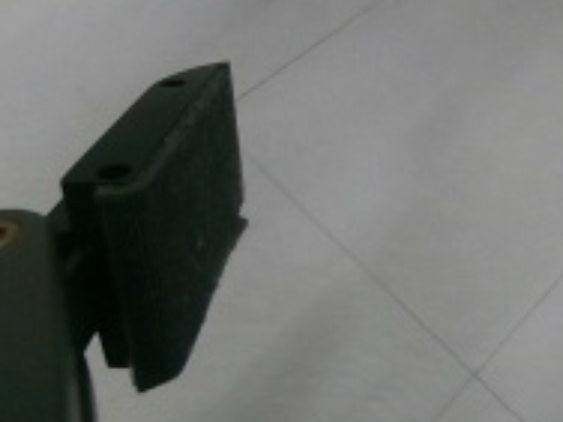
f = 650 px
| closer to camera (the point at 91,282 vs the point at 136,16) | the point at 91,282 |
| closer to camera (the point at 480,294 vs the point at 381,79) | the point at 480,294 |
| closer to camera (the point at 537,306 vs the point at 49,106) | the point at 537,306 |
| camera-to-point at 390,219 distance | 15.9 centimeters |
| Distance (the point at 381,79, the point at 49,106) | 8.7 centimeters |
